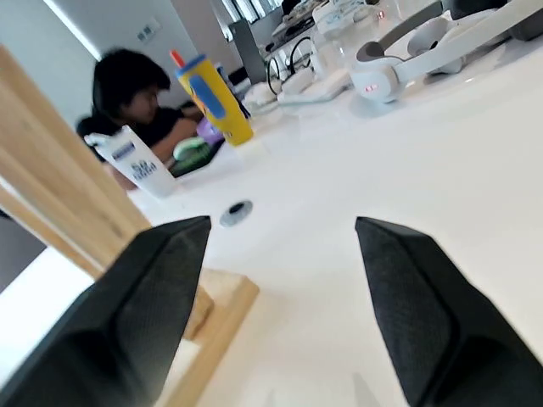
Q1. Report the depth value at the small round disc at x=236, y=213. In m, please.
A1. It's 0.380 meters away.

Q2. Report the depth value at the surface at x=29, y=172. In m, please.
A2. It's 0.119 meters away.

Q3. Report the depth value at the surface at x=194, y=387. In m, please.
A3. It's 0.194 meters away.

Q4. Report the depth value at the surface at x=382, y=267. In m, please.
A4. It's 0.080 meters away.

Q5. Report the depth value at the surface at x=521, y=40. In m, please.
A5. It's 0.321 meters away.

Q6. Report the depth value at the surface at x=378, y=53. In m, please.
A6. It's 0.415 meters away.

